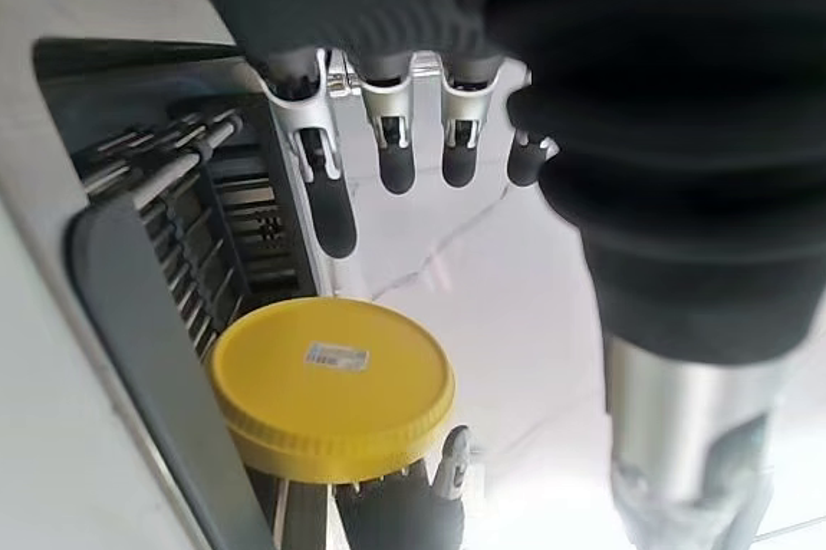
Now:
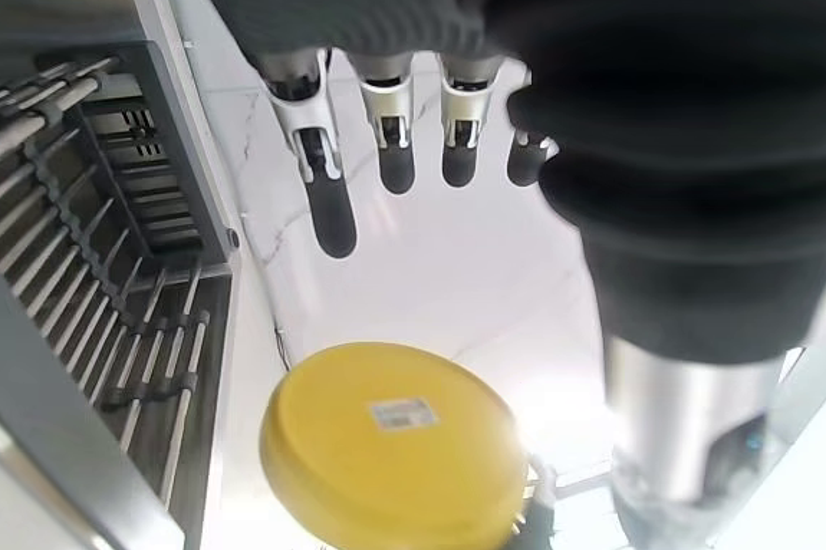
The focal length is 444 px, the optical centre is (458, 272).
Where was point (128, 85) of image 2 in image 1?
[247, 133]
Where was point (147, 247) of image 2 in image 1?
[247, 285]
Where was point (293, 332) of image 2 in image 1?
hidden
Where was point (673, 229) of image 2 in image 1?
on the gripper
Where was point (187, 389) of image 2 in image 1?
hidden
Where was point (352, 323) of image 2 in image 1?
hidden
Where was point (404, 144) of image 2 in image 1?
on the gripper
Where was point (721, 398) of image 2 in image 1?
on the gripper
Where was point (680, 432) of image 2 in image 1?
on the gripper
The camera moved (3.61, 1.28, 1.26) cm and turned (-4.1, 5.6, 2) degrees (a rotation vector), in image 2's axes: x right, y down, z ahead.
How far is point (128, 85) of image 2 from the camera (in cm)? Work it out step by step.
Match in image 1: (247, 133)
Lens distortion: small
Corrected for the turn = (247, 133) rotated by (4.1, -5.6, -2) degrees = (179, 97)
Parallax in x = 179 − 128 = 51 px
Pixels from centre = 179 − 458 = -279 px
Depth = (focal length × move right − pixels from centre × move ahead) ÷ parallax = (444 × 3.61 − (-279) × 1.26) ÷ 51 = (1602.84 − (-351.54)) ÷ 51 = 1954.38 ÷ 51 = 38.3 cm
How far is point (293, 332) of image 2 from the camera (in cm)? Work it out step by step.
Match in image 1: hidden, so can't triangulate
Estimated depth ≈ 78.7 cm
